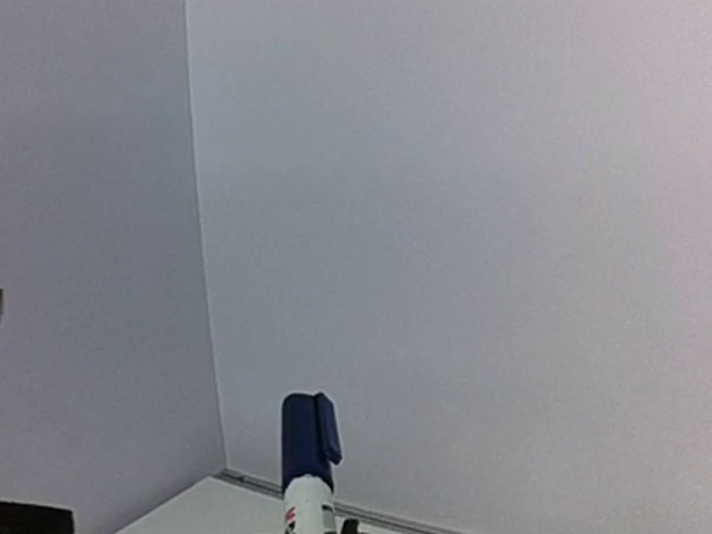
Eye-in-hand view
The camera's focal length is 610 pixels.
Which of pixel (4,7) or pixel (81,254) is the shorter distance from the camera?
Pixel (4,7)

Which of pixel (147,101) or pixel (48,409) is the shorter distance from the camera?
Pixel (48,409)

Which of pixel (429,483) or pixel (203,355) is the shorter distance from the camera?
Pixel (429,483)

dist pixel (147,101) to pixel (374,80) in mm?
288 mm

What is the Euclidean distance between pixel (4,7) and pixel (81,254) in mm?
286 mm

